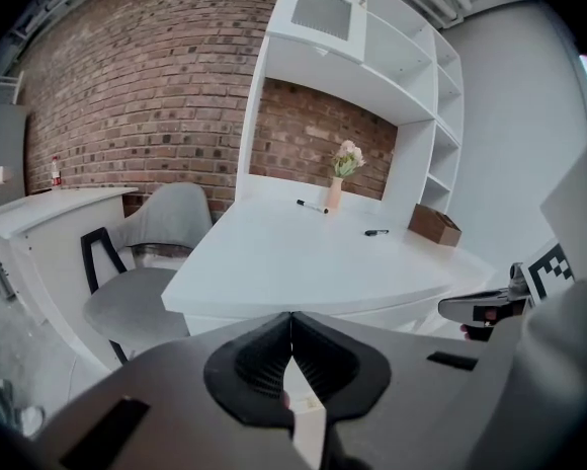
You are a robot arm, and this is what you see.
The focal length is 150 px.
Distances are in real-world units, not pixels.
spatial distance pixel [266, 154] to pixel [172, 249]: 70.3 cm
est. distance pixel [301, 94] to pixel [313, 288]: 81.7 cm
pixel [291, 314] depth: 10.3 cm
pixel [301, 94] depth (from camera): 56.0 cm
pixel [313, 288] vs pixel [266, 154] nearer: pixel [313, 288]
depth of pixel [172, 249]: 69.9 cm
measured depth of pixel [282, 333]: 9.2 cm
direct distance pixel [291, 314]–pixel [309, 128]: 77.3 cm
